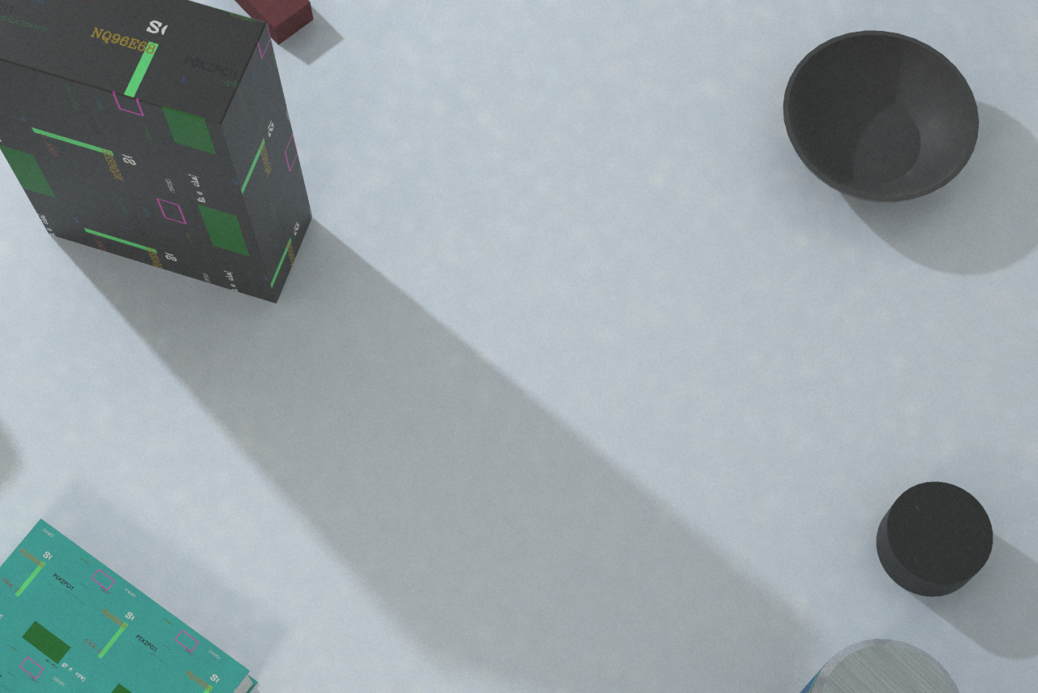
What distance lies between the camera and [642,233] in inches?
39.22

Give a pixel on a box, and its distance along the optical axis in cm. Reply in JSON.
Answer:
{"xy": [155, 135], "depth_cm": 81.7}

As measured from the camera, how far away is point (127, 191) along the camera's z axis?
2.926ft

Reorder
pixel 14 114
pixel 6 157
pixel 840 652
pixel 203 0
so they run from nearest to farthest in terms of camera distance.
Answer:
1. pixel 840 652
2. pixel 14 114
3. pixel 6 157
4. pixel 203 0

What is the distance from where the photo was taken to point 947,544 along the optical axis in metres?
0.896

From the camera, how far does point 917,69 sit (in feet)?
3.339

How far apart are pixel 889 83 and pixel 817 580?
31.8 cm

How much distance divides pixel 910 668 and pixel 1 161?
1.995 ft

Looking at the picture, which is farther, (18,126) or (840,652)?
(18,126)

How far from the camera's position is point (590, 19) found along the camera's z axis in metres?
1.053

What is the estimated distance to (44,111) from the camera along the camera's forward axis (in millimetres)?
832

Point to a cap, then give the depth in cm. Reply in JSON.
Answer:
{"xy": [934, 539], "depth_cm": 89.7}

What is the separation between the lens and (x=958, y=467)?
0.942 metres

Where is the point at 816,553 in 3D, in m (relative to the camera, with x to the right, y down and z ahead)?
(0.165, 0.115, 0.923)

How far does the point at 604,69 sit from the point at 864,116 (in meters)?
0.163

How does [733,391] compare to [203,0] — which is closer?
[733,391]

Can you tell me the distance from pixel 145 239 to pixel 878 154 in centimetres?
44.1

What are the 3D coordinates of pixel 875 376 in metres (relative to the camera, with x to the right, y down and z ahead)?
(0.206, 0.017, 0.963)

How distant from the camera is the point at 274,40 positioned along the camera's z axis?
1.043m
